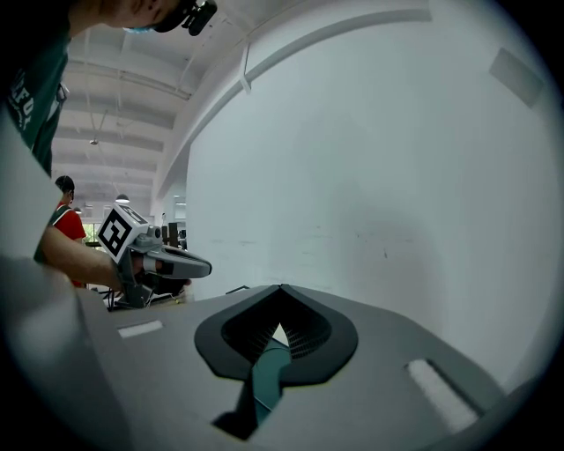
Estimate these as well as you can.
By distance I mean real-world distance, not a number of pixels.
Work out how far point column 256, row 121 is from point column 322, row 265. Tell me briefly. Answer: Somewhere around 74.5 cm.
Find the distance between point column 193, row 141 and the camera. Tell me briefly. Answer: It's 124.7 cm away.
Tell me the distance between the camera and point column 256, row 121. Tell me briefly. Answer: Roughly 59.7 cm.
